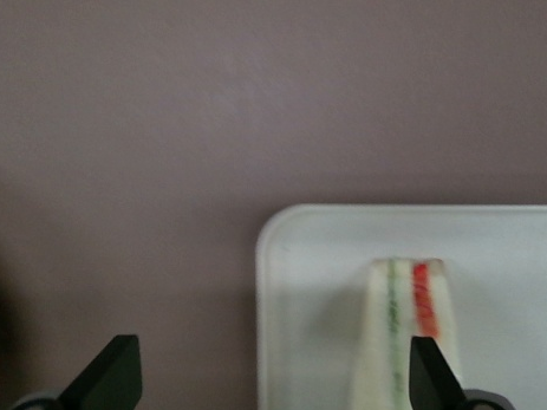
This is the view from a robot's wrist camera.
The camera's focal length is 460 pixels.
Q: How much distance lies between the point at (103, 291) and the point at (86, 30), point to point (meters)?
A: Just about 0.179 meters.
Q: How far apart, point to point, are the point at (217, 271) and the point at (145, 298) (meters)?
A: It's about 0.055 meters.
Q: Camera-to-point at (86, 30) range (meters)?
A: I'd estimate 0.315 meters.
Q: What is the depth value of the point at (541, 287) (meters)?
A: It's roughly 0.302 meters from the lens.
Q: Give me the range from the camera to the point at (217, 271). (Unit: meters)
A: Its depth is about 0.325 meters.
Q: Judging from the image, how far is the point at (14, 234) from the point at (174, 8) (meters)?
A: Best guess: 0.191 meters.
